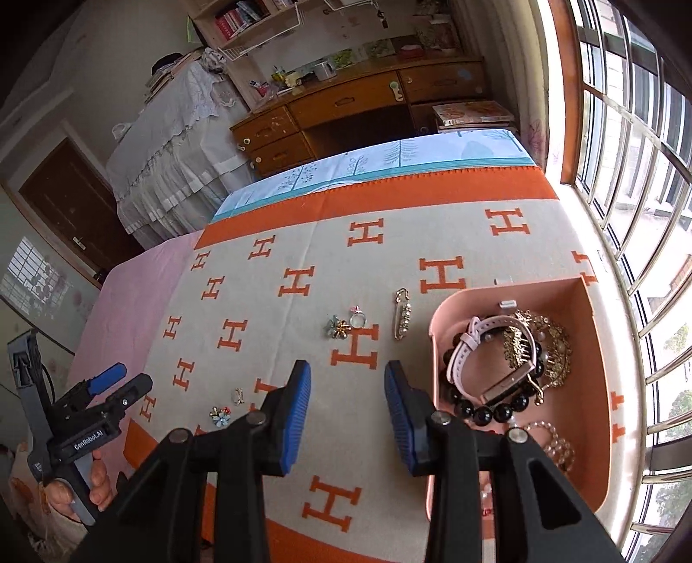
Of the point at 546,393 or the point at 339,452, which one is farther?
the point at 339,452

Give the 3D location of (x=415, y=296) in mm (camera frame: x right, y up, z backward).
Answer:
(66, 1, -251)

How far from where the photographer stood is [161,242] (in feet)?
5.92

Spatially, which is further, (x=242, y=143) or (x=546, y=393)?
(x=242, y=143)

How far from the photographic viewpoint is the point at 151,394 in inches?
12.95

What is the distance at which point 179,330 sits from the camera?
14.88 inches

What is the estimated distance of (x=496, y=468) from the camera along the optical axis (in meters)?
0.06

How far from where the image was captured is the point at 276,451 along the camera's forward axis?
0.213 ft

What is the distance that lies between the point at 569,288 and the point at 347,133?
1.29m

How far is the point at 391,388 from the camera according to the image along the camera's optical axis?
10.5 cm

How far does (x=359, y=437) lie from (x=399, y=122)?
1.25m

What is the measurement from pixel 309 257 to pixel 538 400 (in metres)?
0.30

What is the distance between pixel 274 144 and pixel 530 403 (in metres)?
1.35

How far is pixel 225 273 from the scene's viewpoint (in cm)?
40.2

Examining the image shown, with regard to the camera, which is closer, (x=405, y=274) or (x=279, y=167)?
(x=405, y=274)

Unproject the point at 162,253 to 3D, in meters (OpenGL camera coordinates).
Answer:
(-0.807, 0.197, -0.940)

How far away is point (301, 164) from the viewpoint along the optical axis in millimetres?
1194

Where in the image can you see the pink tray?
(599,367)
